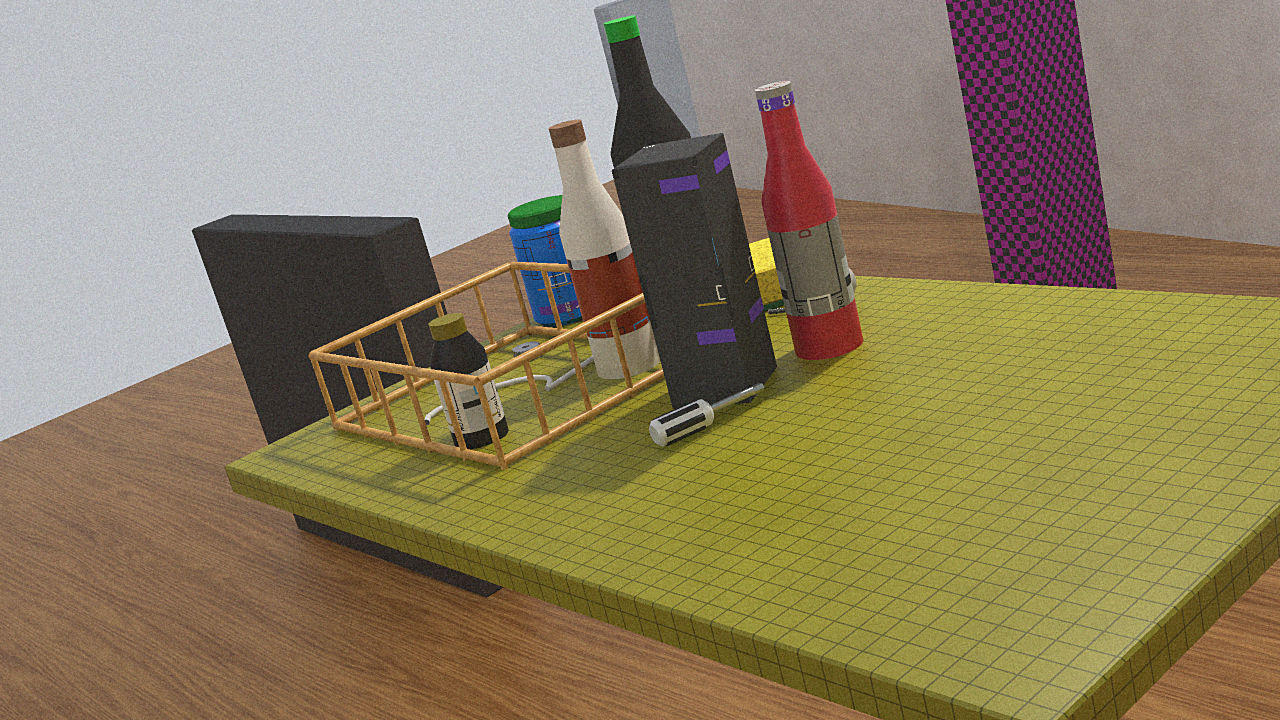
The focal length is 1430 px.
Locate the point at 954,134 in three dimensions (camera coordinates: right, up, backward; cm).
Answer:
(108.1, 77.5, -492.1)

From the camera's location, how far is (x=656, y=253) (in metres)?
1.141

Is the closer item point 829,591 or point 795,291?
point 829,591

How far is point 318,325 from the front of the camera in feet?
10.443

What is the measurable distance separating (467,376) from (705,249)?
8.46 inches

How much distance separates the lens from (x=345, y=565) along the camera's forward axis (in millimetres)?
3463

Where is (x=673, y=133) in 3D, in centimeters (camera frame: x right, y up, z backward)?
(3.0, 20.4, -129.1)

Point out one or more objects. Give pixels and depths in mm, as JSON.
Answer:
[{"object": "bottle", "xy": [464, 398], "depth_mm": 1206}]

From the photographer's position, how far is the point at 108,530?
13.504 ft

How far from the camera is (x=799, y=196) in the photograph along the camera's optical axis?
1171 millimetres

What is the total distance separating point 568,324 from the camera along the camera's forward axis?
4.934 feet

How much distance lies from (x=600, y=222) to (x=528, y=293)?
0.890 feet

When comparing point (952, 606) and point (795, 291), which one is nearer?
point (952, 606)

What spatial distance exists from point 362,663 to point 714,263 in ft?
6.793

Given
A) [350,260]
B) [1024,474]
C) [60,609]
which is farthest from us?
[60,609]

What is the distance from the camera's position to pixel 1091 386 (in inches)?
40.45

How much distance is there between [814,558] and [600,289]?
0.450 meters

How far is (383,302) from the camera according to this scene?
114.87 inches
